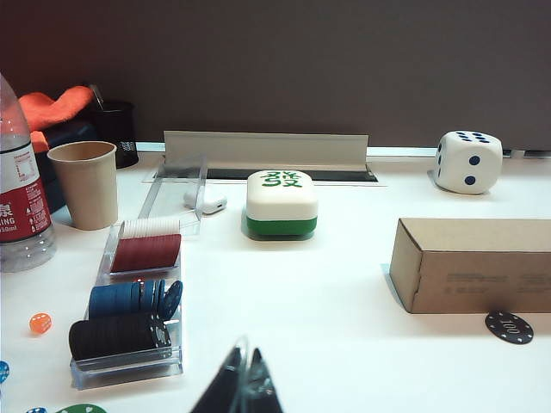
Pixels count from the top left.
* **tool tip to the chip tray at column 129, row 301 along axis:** 17 centimetres
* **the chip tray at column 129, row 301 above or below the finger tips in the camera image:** Above
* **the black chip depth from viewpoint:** 34 centimetres
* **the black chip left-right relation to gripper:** Right
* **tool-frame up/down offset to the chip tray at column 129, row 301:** Down: 13 centimetres
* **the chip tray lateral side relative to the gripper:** Left
